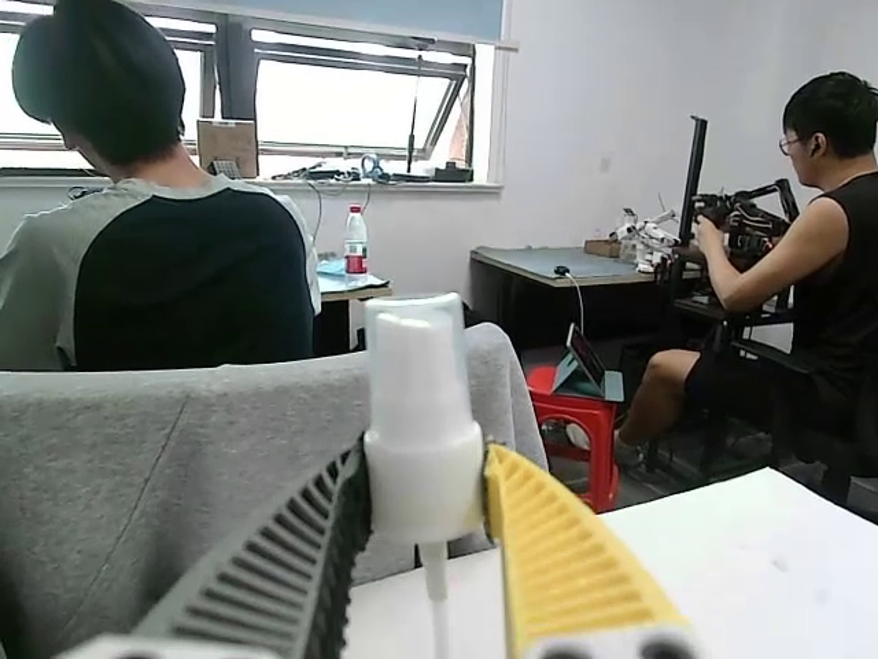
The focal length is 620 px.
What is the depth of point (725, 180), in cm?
293.7
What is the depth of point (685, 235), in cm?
195.8
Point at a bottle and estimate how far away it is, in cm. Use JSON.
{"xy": [354, 234], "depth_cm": 173.1}
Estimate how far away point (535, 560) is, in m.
0.088
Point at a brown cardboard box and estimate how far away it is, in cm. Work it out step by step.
Pixel: (224, 140)
Edge pixels: (198, 148), (257, 148)
Size in the image = 257 - 198 = 59 px
Actual size ≈ 17.8 cm
Distance = focal length × actual size / size in the image = 620 × 17.8 / 59 = 187.1 cm
